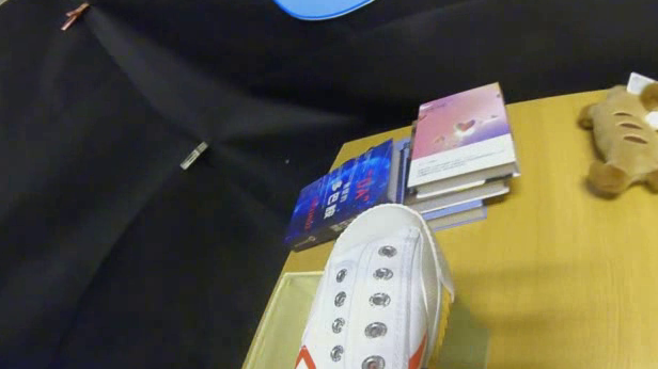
Operator: Estimate the distance between the camera and the white shoe at 374,308.
A) 23.4 cm
B) 14.5 cm
Robot: B
Operator: What's the depth to the translucent storage box at 263,356?
A) 32.8 cm
B) 16.0 cm
Robot: A
Operator: Which one is deeper in the image, the wooden table at 626,281 or the plush toy at 624,142?
A) the plush toy
B) the wooden table
Robot: A
Operator: Compare the depth of point 591,272 and point 531,141; which is closer to the camera?
A) point 591,272
B) point 531,141
Robot: A
Operator: How far would I have to move to get from the plush toy at 624,142 to point 158,305 in a straight line?
A) 103.4 cm
B) 203.4 cm
Robot: A
Operator: Can you tell how far point 431,208 is from the camera?
A) 220.1 cm
B) 49.1 cm
C) 104.0 cm
Robot: B
Operator: Depth check: is point 158,305 in front of point 478,228 from the camera's point of view?
A) No
B) Yes
Robot: A
